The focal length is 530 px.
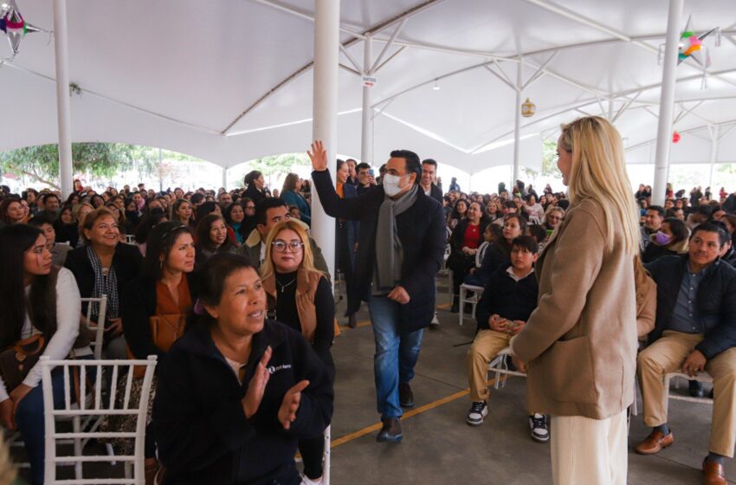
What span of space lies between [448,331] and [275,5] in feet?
25.2

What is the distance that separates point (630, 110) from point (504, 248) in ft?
76.1

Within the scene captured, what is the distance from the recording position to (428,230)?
341cm

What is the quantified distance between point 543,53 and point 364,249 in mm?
14676

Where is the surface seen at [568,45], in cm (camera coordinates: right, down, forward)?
(571, -561, 1497)

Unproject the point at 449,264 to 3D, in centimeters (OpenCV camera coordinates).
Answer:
(110, 30, 706)

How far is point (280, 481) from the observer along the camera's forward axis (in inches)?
74.7

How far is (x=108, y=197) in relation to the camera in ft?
35.7

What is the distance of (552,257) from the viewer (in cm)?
207

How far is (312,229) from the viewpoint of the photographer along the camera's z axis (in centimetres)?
466

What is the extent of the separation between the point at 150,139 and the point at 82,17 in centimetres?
920

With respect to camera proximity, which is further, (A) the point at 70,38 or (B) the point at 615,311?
(A) the point at 70,38

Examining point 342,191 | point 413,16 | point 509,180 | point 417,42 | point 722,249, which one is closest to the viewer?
point 722,249

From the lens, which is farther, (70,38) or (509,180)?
(509,180)

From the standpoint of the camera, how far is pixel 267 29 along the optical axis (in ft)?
38.0

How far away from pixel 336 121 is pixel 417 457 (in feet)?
9.28

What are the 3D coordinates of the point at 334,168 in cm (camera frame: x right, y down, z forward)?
(-30, -67, 476)

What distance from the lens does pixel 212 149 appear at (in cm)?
2241

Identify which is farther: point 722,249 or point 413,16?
point 413,16

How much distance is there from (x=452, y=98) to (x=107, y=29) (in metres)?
13.0

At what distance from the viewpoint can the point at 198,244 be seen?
4566 millimetres

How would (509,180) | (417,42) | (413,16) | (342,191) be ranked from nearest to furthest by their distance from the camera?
(342,191) → (413,16) → (417,42) → (509,180)

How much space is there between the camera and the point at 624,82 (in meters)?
19.1
